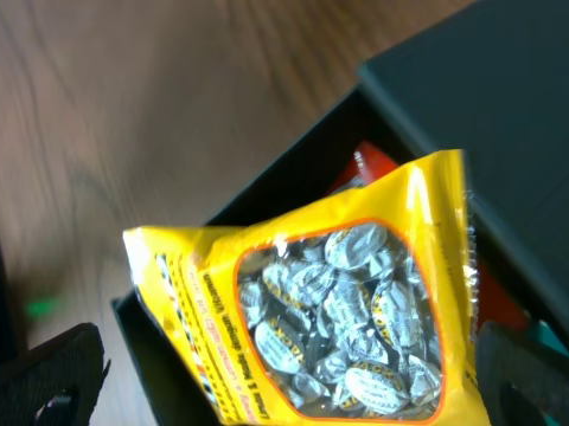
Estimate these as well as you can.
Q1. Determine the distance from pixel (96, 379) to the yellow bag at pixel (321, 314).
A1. roughly 0.086 m

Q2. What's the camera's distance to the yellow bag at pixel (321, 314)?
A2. 0.154 m.

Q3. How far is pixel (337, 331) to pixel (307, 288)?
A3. Straight line: 0.021 m.

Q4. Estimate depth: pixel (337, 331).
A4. It's 0.152 m away.

